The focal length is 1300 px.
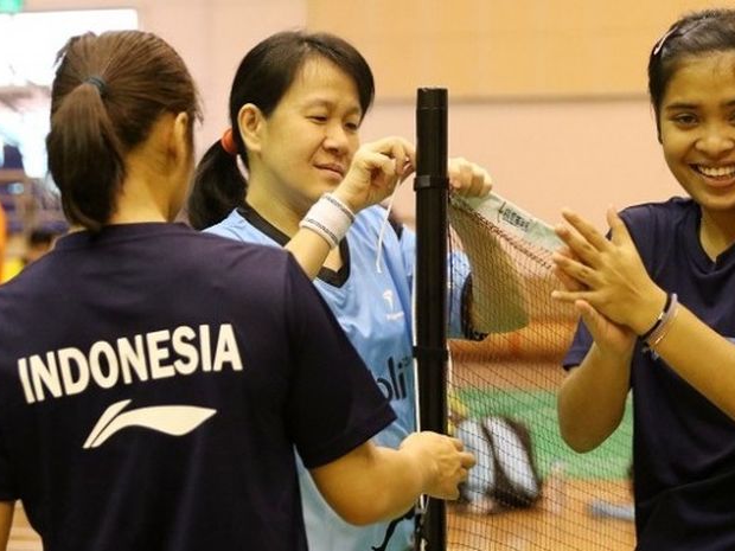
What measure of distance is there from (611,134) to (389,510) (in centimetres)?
570

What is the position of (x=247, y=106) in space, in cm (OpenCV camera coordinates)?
(-22, -30, 234)

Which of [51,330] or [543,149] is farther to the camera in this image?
[543,149]

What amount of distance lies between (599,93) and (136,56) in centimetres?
579

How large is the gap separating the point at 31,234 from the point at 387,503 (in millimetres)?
6066

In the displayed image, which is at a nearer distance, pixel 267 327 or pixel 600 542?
pixel 267 327

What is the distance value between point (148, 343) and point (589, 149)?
19.3 feet

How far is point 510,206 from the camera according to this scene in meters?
2.24

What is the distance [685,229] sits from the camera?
2.03m

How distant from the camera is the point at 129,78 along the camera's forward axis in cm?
170

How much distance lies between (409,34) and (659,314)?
5908 millimetres

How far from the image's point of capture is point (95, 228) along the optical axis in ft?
5.54

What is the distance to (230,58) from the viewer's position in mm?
7810

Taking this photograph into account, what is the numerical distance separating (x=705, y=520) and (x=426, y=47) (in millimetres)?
5901

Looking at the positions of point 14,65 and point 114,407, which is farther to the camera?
point 14,65

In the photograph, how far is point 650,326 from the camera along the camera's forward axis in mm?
1840

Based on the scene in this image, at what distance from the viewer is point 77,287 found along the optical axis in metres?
1.67

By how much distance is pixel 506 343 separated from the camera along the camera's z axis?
8.96 ft

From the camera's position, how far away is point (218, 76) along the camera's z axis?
780 centimetres

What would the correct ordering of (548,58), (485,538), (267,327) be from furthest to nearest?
(548,58)
(485,538)
(267,327)

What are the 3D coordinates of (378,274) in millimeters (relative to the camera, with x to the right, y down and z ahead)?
(20, -2, 2350)

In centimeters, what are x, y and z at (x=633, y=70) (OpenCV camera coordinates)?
(147, -114, 720)

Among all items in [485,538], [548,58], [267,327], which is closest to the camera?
[267,327]
